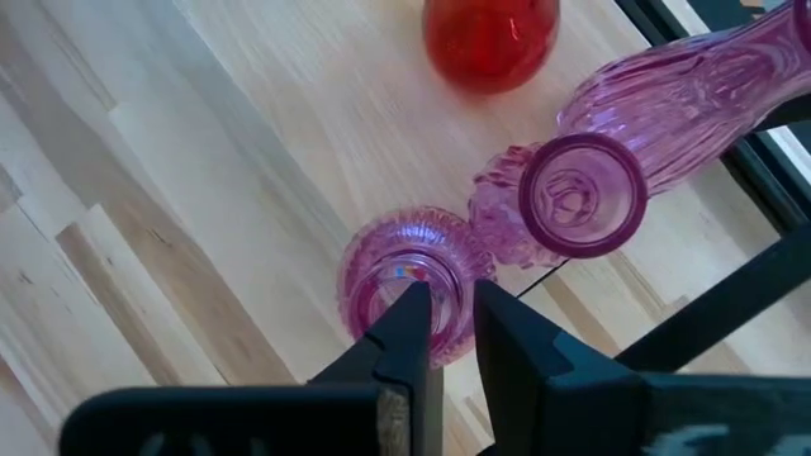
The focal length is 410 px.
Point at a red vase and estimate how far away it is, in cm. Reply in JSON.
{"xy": [491, 37], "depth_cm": 18.3}
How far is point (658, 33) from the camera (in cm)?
24.7
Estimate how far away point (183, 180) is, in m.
0.294
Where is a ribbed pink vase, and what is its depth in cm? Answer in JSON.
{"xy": [679, 96], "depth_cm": 13.7}
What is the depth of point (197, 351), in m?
0.295
